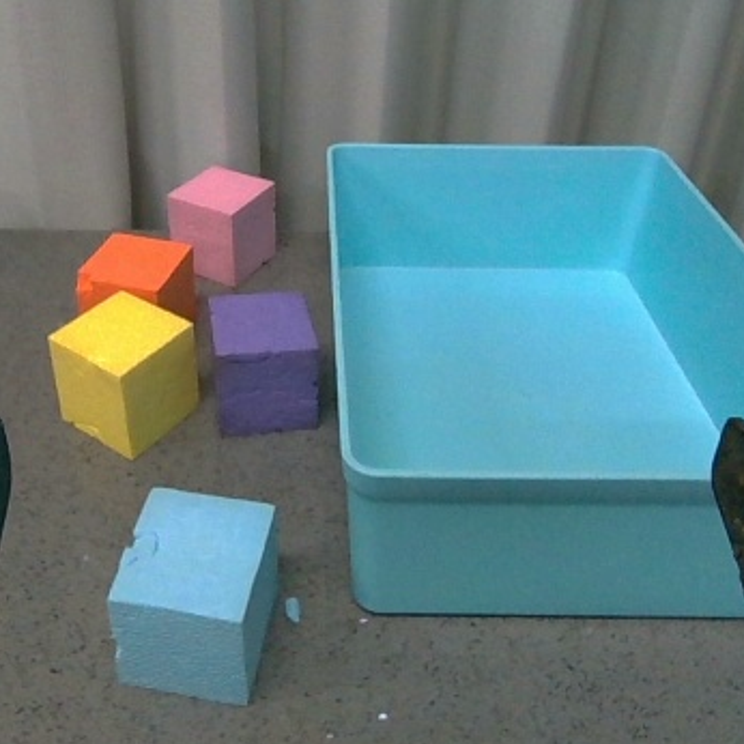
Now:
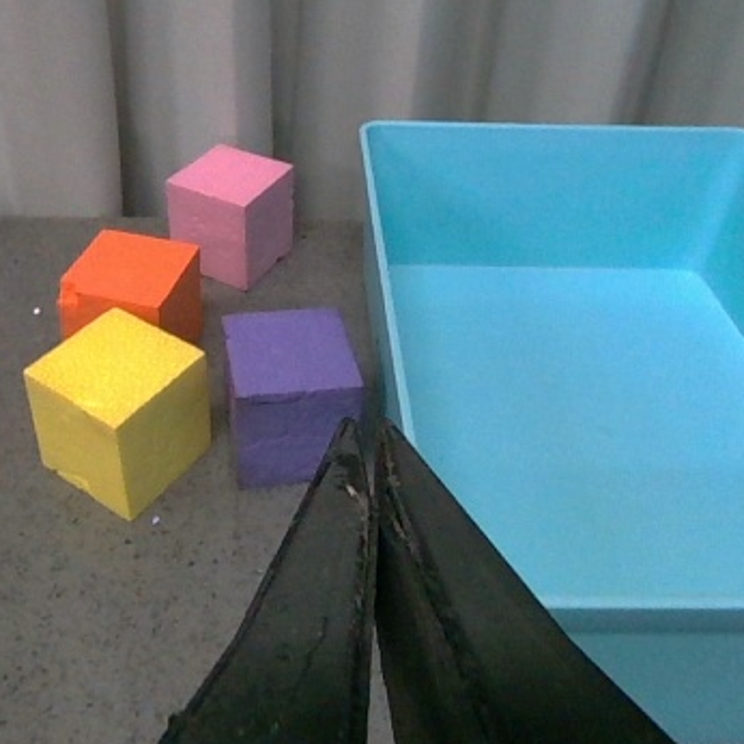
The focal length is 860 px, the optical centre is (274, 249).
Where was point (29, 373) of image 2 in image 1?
[51, 338]
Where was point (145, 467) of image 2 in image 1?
[144, 414]
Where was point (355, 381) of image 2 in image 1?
[312, 345]
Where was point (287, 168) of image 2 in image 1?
[269, 184]
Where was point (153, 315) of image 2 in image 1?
[153, 297]
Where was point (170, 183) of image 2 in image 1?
[171, 197]
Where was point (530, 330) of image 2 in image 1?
[472, 317]
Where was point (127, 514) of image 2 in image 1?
[130, 455]
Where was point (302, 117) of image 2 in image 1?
[286, 143]
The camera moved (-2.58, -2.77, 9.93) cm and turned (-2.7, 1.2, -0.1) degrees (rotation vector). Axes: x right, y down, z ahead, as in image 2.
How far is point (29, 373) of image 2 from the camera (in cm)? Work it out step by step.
Same point in image 1: (51, 338)
Lens distortion: small
With the camera's turn undone = (51, 338) rotated by (2.7, -1.2, 0.1) degrees = (32, 297)
Disparity in y = 297 - 373 = -76 px
Pixels from centre = 297 - 249 = 48 px
Depth = (focal length * move down - pixels from centre * move ahead) / disparity = (860 * (-2.77) - 48 * 9.93) / (-76) = (-2382.2 - 476.64) / (-76) = -2858.84 / (-76) = 37.6 cm
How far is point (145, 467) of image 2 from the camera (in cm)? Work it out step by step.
Same point in image 1: (144, 414)
Lens distortion: small
With the camera's turn undone = (144, 414) rotated by (2.7, -1.2, 0.1) degrees = (126, 373)
Disparity in y = 373 - 467 = -94 px
Pixels from centre = 373 - 249 = 124 px
Depth = (focal length * move down - pixels from centre * move ahead) / disparity = (860 * (-2.77) - 124 * 9.93) / (-94) = (-2382.2 - 1231.32) / (-94) = -3613.52 / (-94) = 38.4 cm
